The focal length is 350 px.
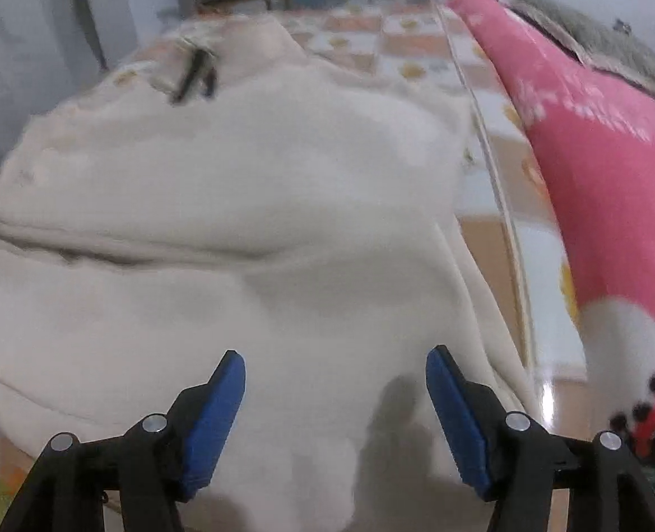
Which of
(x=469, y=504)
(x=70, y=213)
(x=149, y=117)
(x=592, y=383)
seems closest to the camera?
(x=469, y=504)

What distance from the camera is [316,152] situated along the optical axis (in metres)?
0.211

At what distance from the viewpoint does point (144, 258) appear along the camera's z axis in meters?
0.177

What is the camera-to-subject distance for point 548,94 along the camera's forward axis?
0.882 ft

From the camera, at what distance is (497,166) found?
219 mm

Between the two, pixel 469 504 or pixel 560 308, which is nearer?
pixel 469 504

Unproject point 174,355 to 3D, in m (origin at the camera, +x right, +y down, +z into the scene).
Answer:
(-0.073, 0.043, 0.150)

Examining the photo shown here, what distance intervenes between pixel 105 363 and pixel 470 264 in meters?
0.190

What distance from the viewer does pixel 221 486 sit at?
0.116m

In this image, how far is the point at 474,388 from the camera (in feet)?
0.284

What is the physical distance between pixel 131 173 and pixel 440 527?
0.274m

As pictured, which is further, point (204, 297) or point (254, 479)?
point (204, 297)

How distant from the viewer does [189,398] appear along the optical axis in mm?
86

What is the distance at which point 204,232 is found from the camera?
0.586 feet

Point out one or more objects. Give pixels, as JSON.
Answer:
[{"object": "pink flowered blanket", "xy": [644, 236]}]

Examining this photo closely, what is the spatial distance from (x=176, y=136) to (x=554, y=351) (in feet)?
0.955

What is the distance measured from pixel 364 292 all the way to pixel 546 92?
30.8 cm

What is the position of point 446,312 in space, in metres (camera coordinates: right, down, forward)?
(0.051, 0.020, 0.141)
